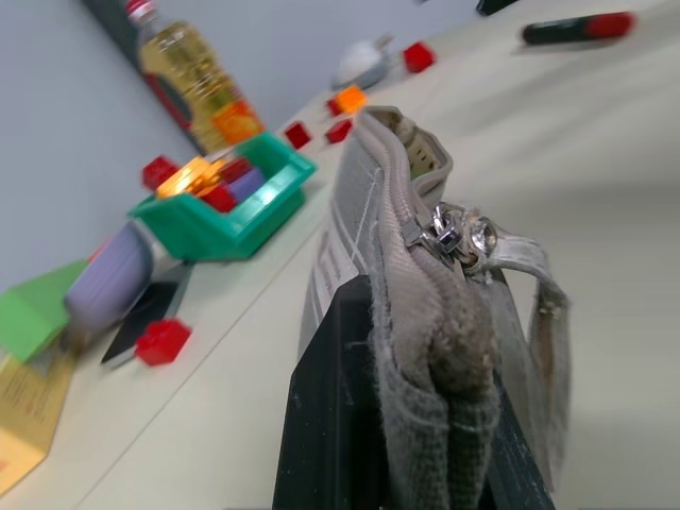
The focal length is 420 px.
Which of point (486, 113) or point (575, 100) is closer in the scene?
point (575, 100)

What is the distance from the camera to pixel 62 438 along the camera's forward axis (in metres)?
0.322

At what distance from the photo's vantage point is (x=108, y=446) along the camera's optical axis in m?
0.277

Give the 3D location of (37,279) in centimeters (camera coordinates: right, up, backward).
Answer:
(-26.4, -2.0, -36.4)

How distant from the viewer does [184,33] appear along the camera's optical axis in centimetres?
55.1

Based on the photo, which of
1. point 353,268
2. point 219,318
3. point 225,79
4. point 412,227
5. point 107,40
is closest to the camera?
point 412,227

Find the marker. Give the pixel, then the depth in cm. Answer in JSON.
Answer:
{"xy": [578, 28], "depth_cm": 36.1}

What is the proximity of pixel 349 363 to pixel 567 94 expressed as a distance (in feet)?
1.049

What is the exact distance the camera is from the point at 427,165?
0.145 m

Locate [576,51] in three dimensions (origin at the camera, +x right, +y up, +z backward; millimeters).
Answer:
(204, 177, -354)

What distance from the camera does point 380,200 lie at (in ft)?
0.311

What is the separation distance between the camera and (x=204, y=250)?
40.3 cm

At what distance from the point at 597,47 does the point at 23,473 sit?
0.554m

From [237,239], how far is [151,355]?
4.44 inches

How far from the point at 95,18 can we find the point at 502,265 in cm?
96.8

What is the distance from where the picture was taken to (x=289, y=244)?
1.209ft

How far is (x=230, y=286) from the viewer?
37.0cm

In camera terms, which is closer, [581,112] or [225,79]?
[581,112]
